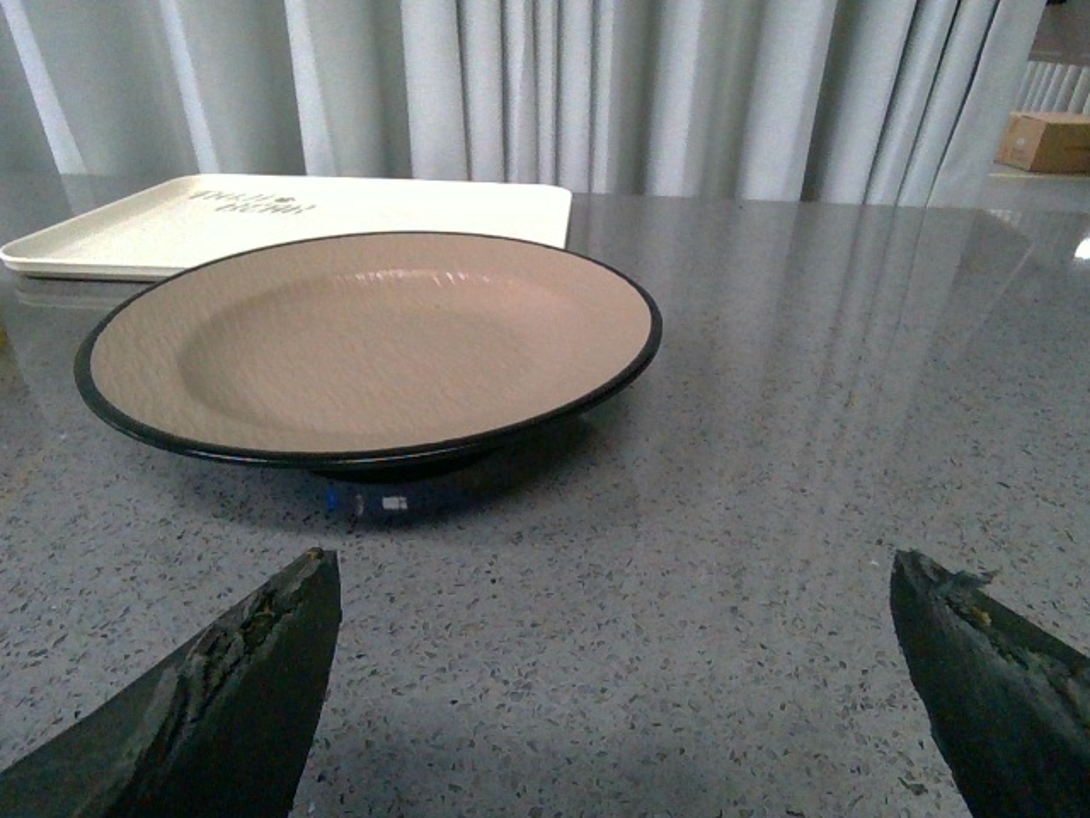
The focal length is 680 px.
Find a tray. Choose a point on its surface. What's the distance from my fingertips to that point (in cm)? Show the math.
Where the fingertips would meet: pixel (599, 569), depth ≈ 10.0 cm
Tray: pixel (183, 222), depth ≈ 57.7 cm
Ahead = object depth − fingertip depth = 57.7 − 10.0 = 47.7 cm
Right of the fingertips ≈ -31.9 cm
Down from the fingertips ≈ -19.0 cm
Total distance = √(ahead² + right² + down²) = √(47.7² + (-31.9)² + (-19.0)²) = 60.4 cm
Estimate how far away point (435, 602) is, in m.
0.207
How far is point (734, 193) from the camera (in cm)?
72.2
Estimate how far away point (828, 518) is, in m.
0.247
